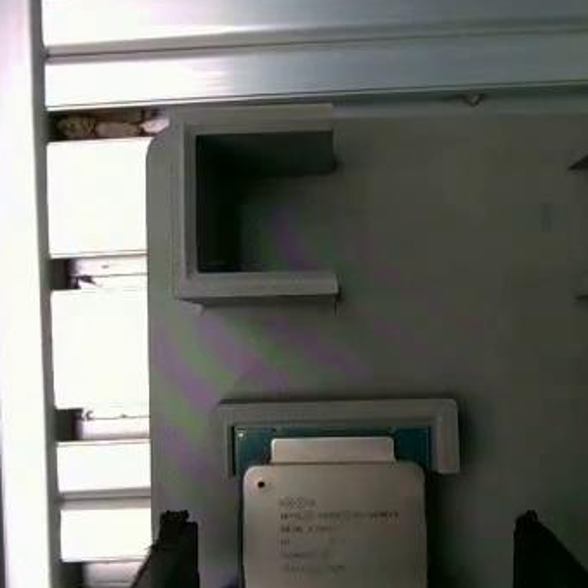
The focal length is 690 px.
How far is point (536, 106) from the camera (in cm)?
18.2
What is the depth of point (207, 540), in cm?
17.0
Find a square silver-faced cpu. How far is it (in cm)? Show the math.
Location: (335, 531)
Opposite edges: (243, 548), (425, 543)
Apparent span = √((425 − 243)² + (548 − 543)²) = 182 px
Physical span ≈ 4.1 cm
Distance from the camera = focal length × physical span / apparent span = 690 × 4.1 / 182 = 15.5 cm
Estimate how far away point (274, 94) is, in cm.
18.2
